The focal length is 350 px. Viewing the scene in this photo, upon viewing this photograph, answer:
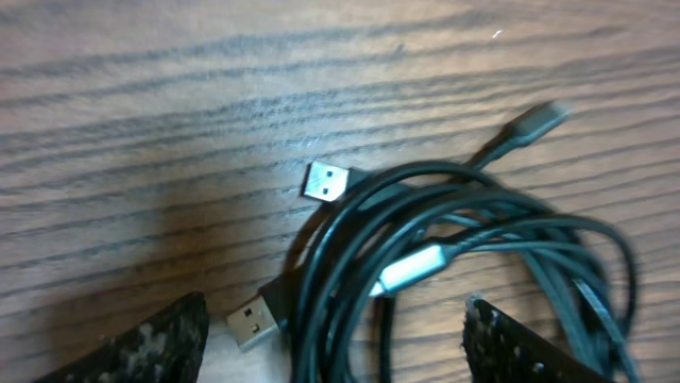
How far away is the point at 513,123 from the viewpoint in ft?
0.461

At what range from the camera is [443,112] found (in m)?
0.133

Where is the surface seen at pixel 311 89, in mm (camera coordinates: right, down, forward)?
(-10, -35, 118)

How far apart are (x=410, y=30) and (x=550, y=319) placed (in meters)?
0.132

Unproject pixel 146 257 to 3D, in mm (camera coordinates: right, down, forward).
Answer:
(-58, 20, 102)

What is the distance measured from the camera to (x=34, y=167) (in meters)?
0.095

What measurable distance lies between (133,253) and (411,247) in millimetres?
83

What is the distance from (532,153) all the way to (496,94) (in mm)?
30

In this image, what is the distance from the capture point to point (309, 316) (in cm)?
10.0

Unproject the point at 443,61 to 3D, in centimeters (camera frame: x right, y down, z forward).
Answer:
(4.0, -5.1, 13.3)

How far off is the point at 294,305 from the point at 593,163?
14.5cm

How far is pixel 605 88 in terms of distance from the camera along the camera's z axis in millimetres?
157

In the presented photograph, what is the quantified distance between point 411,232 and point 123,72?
0.322 feet

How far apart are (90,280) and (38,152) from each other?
0.039m

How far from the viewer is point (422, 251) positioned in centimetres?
10.3

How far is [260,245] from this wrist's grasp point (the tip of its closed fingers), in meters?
0.034

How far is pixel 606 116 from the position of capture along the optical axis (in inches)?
6.17

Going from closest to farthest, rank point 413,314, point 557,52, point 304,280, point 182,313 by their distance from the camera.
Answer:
point 182,313
point 304,280
point 413,314
point 557,52

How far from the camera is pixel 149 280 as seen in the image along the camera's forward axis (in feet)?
0.336

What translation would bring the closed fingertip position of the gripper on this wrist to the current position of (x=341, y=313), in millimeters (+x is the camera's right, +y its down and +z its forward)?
(1, 1, 5)

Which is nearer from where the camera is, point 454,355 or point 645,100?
point 454,355

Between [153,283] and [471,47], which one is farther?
[471,47]

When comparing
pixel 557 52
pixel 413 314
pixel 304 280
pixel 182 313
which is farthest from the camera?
pixel 557 52

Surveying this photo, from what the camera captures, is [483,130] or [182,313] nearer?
[182,313]

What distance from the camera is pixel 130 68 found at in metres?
0.103

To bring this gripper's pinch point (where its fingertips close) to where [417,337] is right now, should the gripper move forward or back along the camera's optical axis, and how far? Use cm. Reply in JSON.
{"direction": "forward", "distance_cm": 3.2}

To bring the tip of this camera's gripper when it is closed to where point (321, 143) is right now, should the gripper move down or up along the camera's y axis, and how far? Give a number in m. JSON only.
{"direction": "up", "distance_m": 0.051}
